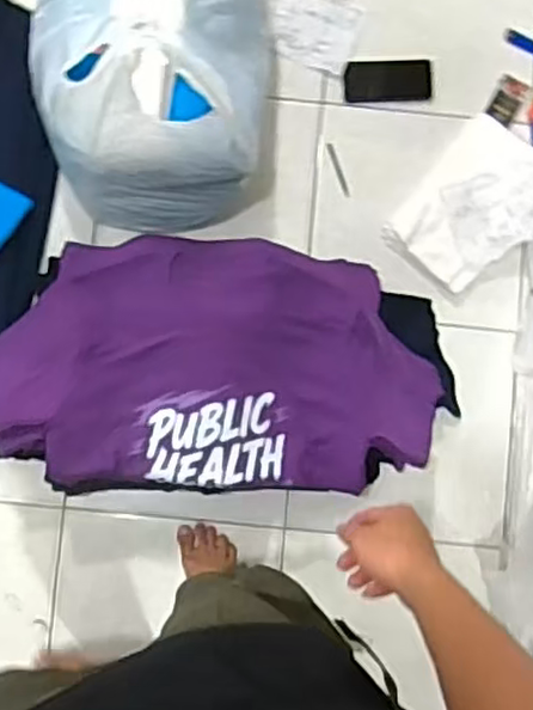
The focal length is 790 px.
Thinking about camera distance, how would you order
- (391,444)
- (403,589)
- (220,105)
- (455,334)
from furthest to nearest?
1. (455,334)
2. (391,444)
3. (220,105)
4. (403,589)

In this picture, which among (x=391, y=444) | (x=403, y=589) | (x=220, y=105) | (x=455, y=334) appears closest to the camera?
(x=403, y=589)

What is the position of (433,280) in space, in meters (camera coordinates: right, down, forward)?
(0.289, -0.127, 1.417)

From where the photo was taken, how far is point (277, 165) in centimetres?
145.6

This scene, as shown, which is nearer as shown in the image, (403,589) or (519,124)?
(403,589)

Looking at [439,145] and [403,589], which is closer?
[403,589]

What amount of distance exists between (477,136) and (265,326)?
1.882 feet

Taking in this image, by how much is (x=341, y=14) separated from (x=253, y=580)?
1.099 m

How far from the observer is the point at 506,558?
1351mm

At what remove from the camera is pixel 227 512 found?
1.363 m

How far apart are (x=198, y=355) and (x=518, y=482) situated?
23.65 inches

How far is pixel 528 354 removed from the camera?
4.581ft

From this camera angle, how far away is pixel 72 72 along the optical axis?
1.053 metres

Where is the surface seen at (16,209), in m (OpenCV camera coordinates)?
(-0.421, -0.241, 1.320)

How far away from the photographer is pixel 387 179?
1453 millimetres

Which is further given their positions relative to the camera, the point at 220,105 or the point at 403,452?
the point at 403,452

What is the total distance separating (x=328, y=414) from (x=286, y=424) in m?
0.069

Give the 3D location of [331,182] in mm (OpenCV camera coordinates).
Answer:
(114, -306, 1454)

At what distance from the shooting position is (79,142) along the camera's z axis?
1.119m

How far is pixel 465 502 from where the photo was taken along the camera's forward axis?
138.7cm

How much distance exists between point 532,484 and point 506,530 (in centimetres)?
10.9

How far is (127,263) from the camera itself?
45.69 inches

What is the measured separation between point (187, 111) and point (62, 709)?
32.63 inches
